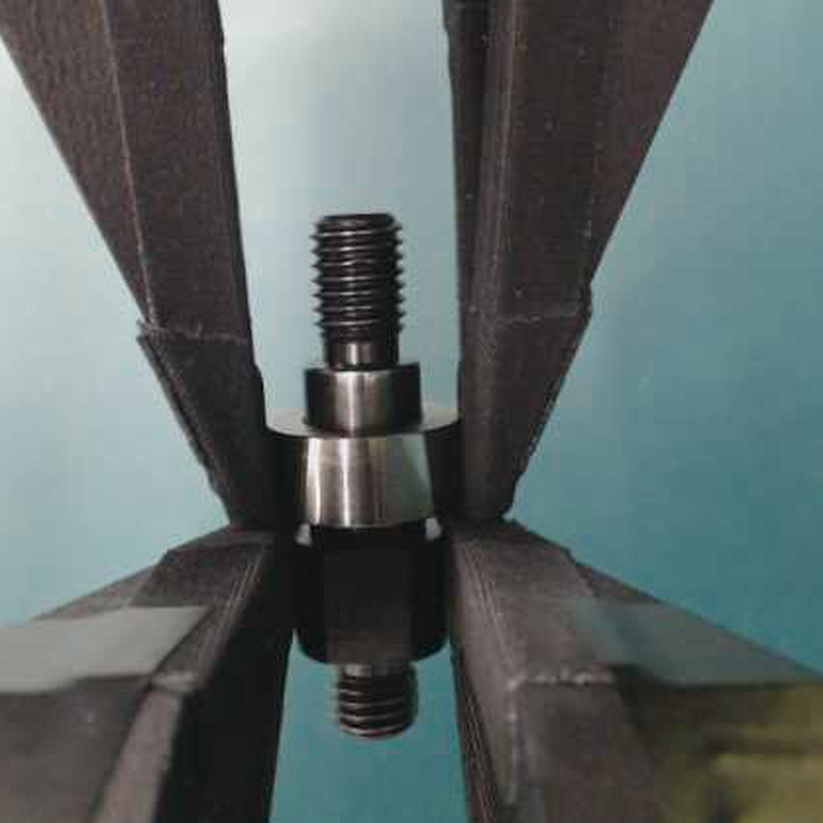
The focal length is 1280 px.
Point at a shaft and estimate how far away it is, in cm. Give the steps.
Location: (360, 285)
Endpoints: (357, 215), (357, 368)
Span in the image = 368 - 215 = 153 px
Physical span ≈ 1.6 cm
Distance from the camera = focal length × physical span / span in the image = 1280 × 1.6 / 153 = 13.4 cm
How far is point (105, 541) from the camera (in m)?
0.203
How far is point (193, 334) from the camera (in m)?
0.105
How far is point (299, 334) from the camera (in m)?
0.212
